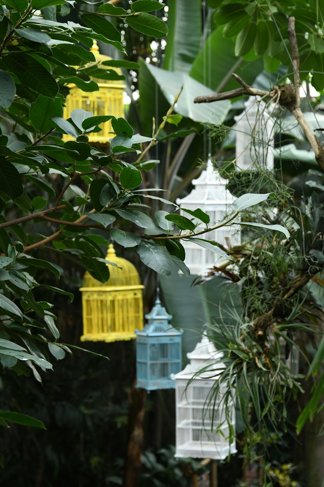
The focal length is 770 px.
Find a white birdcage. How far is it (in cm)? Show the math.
Location: (202, 407)
Endpoints: (203, 336), (205, 457)
Apparent size = √((205 − 203)² + (457 − 336)²) = 121 px
Actual size ≈ 49.0 cm
Depth = focal length × actual size ÷ apparent size = 770 × 49.0 ÷ 121 = 311.8 cm
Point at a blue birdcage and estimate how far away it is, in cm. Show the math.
Location: (157, 350)
Endpoints: (155, 389), (158, 297)
Apparent size = √((158 − 155)² + (389 − 297)²) = 92 px
Actual size ≈ 40.6 cm
Depth = focal length × actual size ÷ apparent size = 770 × 40.6 ÷ 92 = 339.8 cm
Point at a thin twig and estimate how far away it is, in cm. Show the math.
Location: (190, 234)
Endpoints: (141, 237), (239, 212)
Apparent size = √((239 − 141)² + (237 − 212)²) = 101 px
Actual size ≈ 25.2 cm
Depth = focal length × actual size ÷ apparent size = 770 × 25.2 ÷ 101 = 192.1 cm
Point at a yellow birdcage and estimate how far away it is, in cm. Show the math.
Location: (98, 101)
Endpoints: (92, 143), (96, 40)
Apparent size = √((96 − 92)² + (143 − 40)²) = 103 px
Actual size ≈ 44.6 cm
Depth = focal length × actual size ÷ apparent size = 770 × 44.6 ÷ 103 = 333.4 cm
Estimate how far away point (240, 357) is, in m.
2.508
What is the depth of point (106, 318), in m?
3.578
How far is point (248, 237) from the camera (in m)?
2.714
